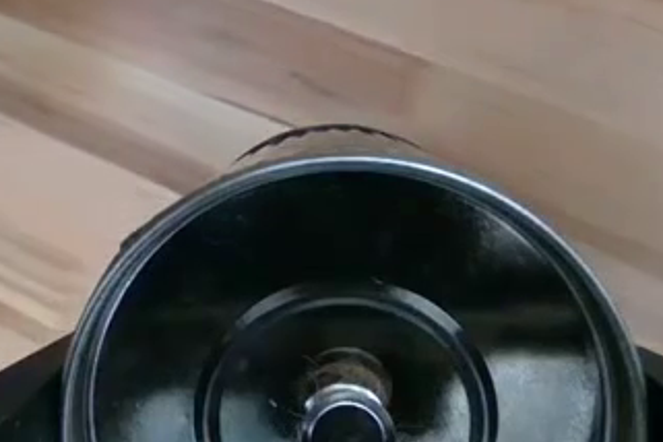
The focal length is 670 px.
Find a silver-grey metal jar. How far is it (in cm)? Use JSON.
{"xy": [348, 248], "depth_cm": 8.5}
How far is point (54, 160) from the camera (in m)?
0.317
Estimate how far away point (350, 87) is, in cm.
26.9
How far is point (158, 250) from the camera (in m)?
0.085
